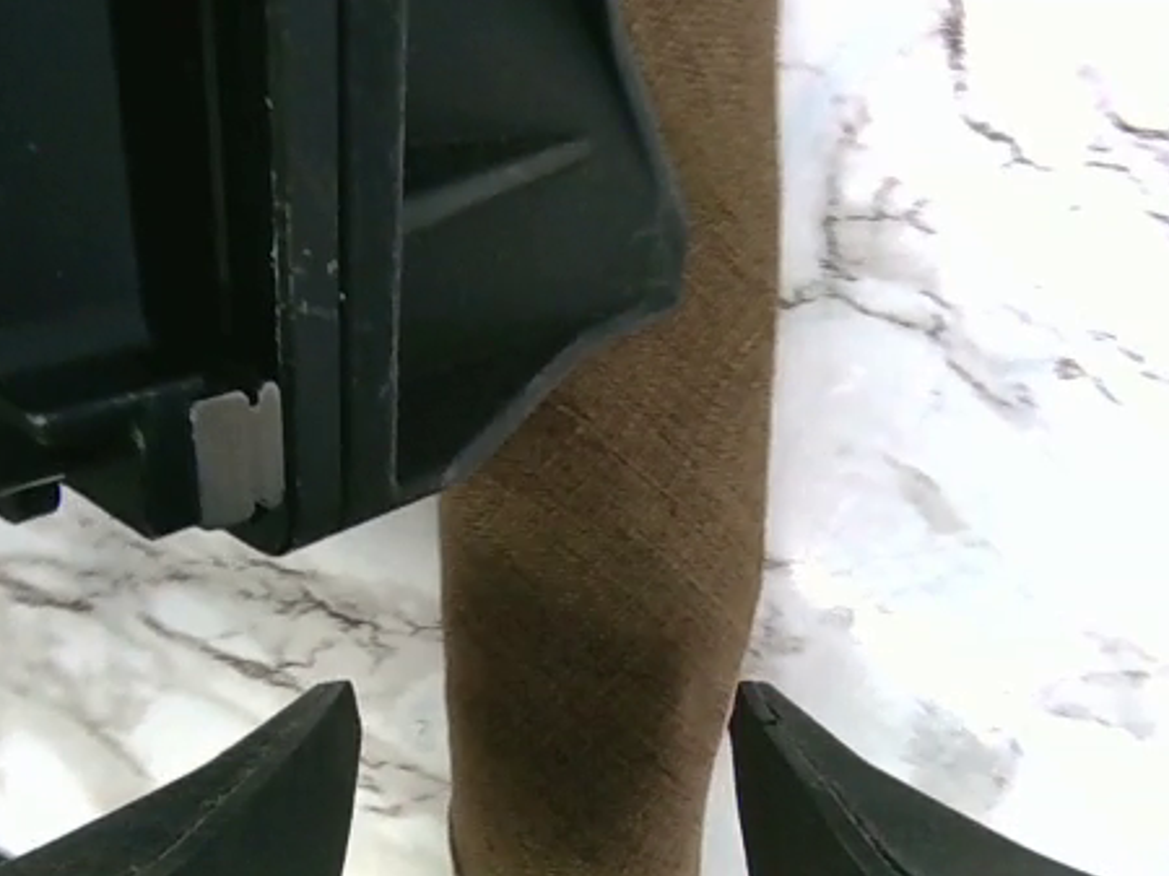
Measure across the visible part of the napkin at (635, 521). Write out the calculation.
Physical size ≈ 4.9 cm
Edge pixels: (439, 511), (764, 528)
Size in the image = √((764 − 439)² + (528 − 511)²) = 325 px
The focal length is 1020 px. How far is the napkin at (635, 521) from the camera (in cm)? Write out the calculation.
Depth = focal length × physical size / size in the image = 1020 × 4.9 / 325 = 15.4 cm
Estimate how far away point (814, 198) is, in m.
0.164
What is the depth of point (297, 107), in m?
0.060
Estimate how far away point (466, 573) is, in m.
0.155
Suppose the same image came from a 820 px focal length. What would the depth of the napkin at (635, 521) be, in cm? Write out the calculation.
Depth = focal length × physical size / size in the image = 820 × 4.9 / 325 = 12.4 cm
